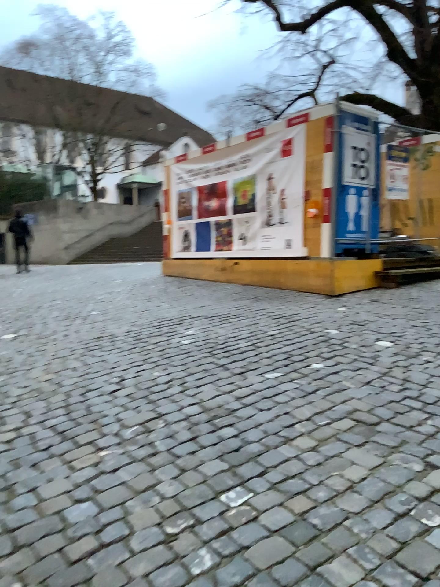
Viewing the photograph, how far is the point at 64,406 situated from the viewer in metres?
3.30

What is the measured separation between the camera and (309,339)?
4.72 metres

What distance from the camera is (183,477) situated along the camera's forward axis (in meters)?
2.37

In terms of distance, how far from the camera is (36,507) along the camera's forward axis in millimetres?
2180

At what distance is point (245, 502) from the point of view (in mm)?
2146

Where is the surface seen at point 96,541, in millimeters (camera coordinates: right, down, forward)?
(-487, 1008, 1929)

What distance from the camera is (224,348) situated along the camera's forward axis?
4.50m

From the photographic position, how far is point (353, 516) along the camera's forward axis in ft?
6.64

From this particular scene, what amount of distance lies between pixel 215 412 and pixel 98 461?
823 millimetres

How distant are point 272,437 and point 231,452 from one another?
28 centimetres

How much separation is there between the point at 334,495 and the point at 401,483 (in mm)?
332

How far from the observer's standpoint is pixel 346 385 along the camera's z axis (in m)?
3.48

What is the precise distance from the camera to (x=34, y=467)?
252 centimetres

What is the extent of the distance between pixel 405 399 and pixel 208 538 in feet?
5.97

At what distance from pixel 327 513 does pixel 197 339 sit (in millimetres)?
2904

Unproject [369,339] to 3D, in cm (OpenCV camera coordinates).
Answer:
(142, 50, 461)

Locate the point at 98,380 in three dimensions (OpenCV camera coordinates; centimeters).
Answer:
(-93, 72, 376)
